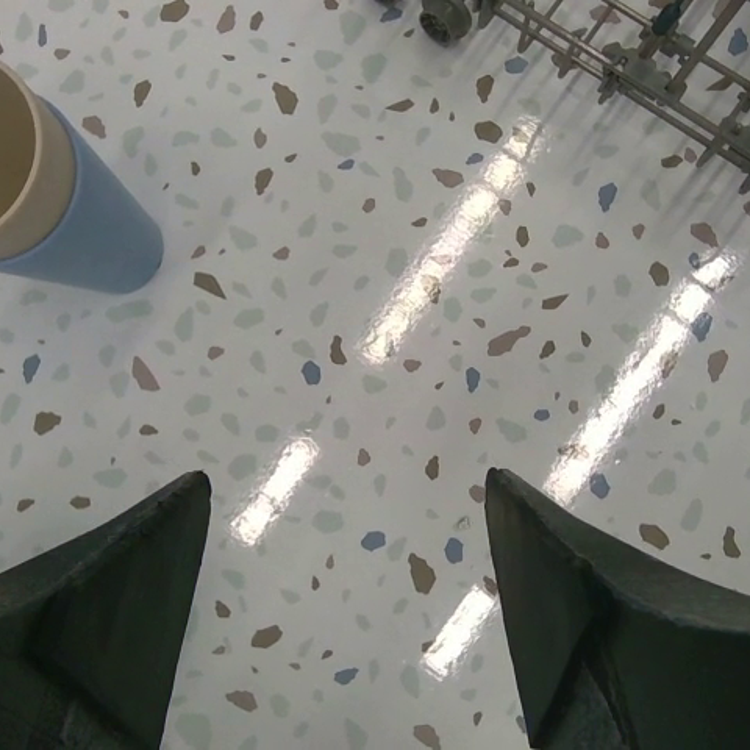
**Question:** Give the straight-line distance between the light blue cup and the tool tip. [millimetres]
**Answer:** roughly 246 mm

